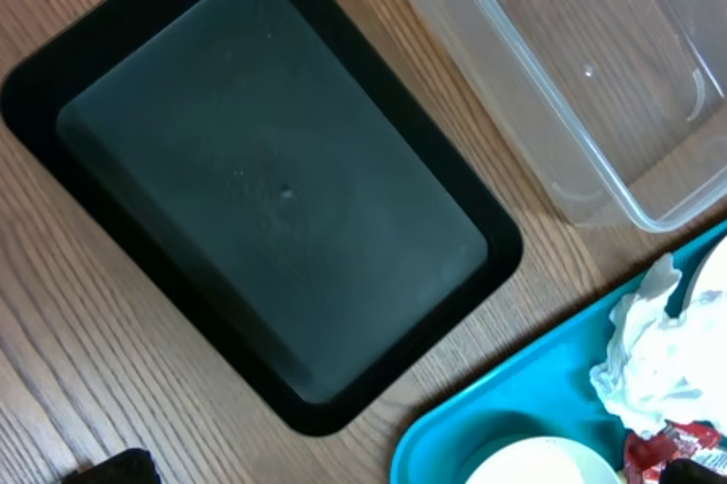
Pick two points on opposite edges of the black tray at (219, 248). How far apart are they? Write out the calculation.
Physical size ~ 20.5 cm
Opposite edges: (149, 275), (383, 62)
Size in the image = sqrt((383 - 149)**2 + (275 - 62)**2) = 316 px
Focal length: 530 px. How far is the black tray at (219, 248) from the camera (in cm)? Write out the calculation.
Distance = focal length * physical size / size in the image = 530 * 20.5 / 316 = 34.4 cm
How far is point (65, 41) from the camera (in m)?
0.321
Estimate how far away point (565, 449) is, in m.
0.365
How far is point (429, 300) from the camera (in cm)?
36.2
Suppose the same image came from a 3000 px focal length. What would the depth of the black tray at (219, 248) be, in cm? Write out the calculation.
Distance = focal length * physical size / size in the image = 3000 * 20.5 / 316 = 194.6 cm
